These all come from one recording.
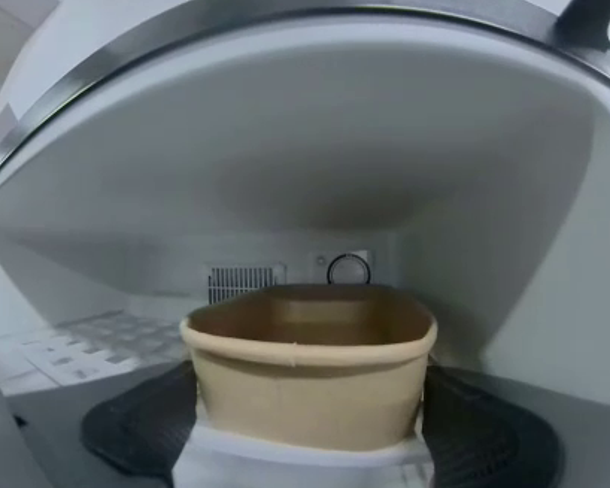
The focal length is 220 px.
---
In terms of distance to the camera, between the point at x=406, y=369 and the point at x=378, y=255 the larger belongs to the point at x=378, y=255.
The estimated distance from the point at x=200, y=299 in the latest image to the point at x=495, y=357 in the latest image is 280 mm.
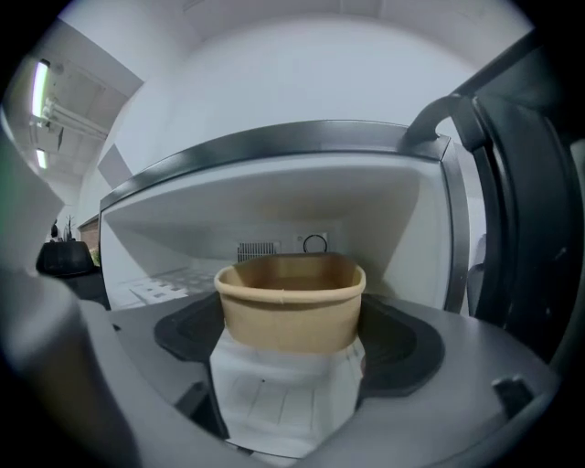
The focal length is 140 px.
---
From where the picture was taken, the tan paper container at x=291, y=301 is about 59 mm away.
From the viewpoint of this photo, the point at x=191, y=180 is 71 mm away.
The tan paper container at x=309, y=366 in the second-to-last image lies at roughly 57 mm from the camera.
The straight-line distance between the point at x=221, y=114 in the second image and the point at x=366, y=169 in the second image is 579 mm.
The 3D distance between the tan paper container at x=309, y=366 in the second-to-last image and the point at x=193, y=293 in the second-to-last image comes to 247 mm.
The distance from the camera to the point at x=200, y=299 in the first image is 256 mm.
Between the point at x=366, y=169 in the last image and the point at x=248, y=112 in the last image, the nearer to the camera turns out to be the point at x=366, y=169 in the last image.
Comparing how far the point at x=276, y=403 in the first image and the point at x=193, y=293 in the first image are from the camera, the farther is the point at x=193, y=293 in the first image.
